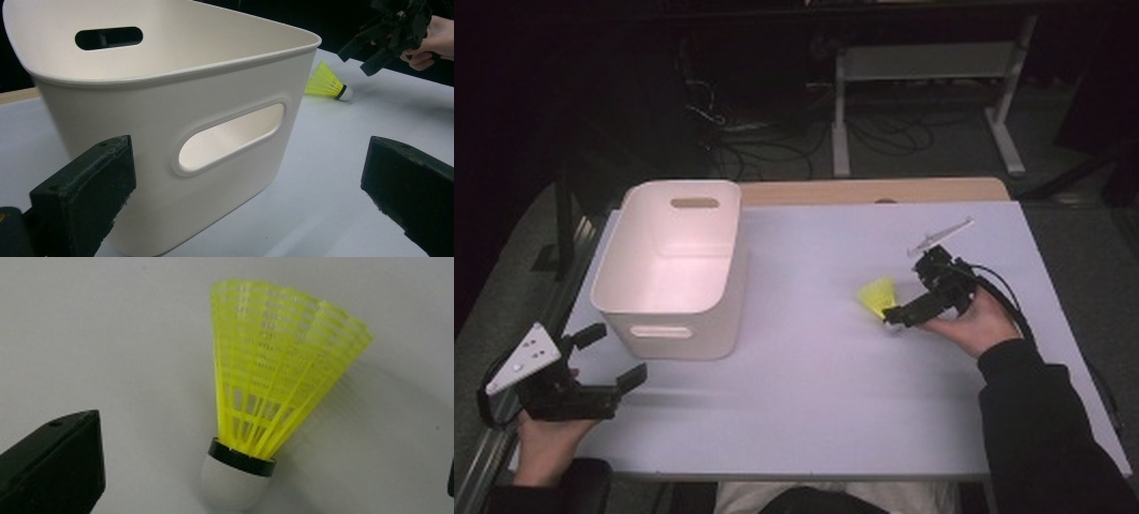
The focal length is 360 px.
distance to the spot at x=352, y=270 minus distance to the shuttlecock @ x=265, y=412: 5 cm
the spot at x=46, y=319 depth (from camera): 20 cm
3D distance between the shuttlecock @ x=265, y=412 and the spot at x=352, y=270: 10 cm
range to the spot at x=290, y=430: 13 cm
